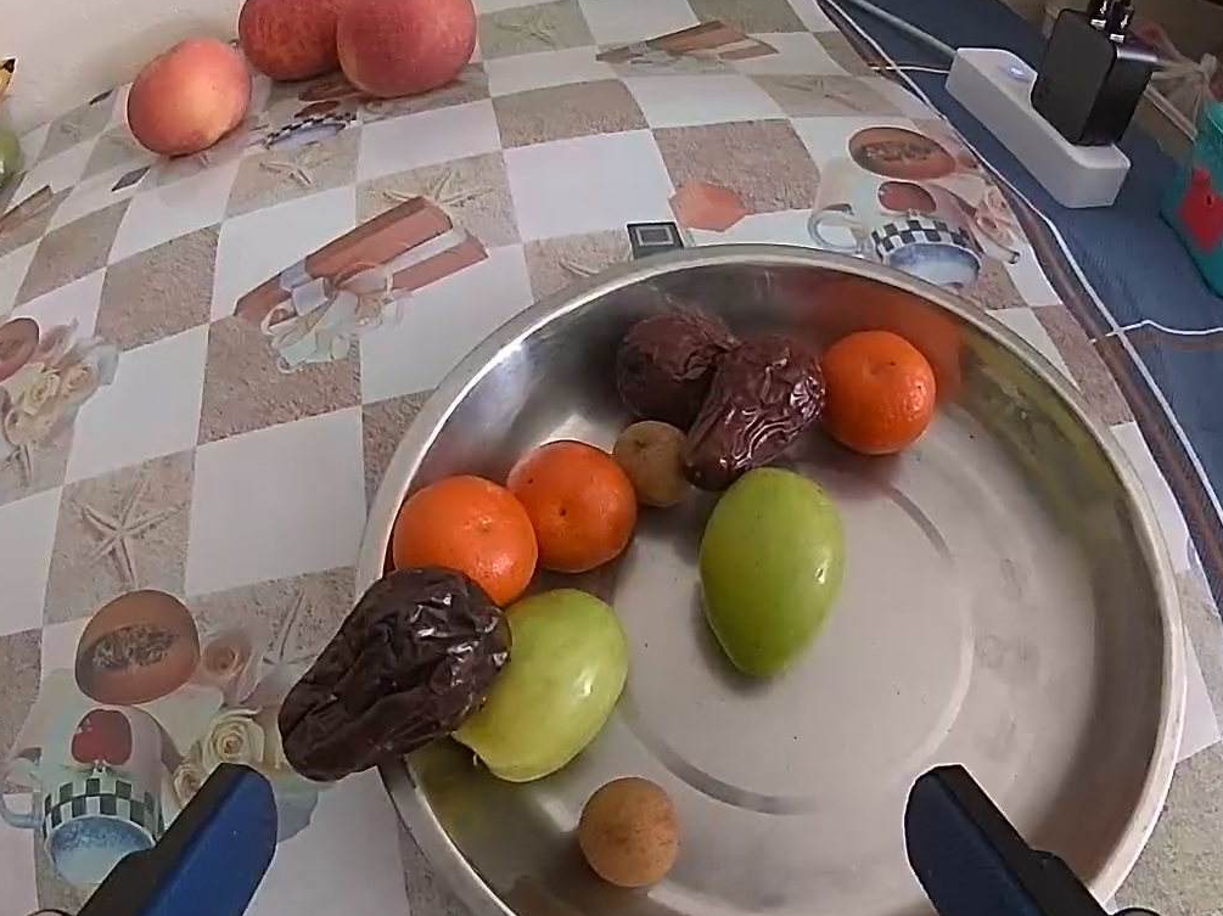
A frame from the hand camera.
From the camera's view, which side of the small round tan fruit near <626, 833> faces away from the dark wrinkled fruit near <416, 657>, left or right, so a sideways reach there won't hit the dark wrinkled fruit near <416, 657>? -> right
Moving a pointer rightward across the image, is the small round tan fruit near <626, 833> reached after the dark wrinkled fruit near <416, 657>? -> yes
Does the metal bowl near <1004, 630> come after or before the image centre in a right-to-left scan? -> before
